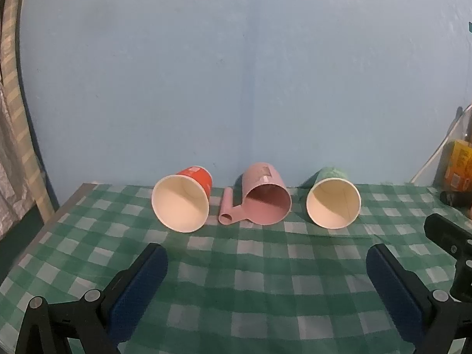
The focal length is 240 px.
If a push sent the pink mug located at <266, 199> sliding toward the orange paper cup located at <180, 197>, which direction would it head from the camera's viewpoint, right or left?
left
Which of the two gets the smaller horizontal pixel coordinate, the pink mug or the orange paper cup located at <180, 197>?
the orange paper cup
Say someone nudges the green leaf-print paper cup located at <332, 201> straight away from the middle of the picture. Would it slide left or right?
right
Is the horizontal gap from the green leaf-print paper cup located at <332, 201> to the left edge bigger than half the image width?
yes
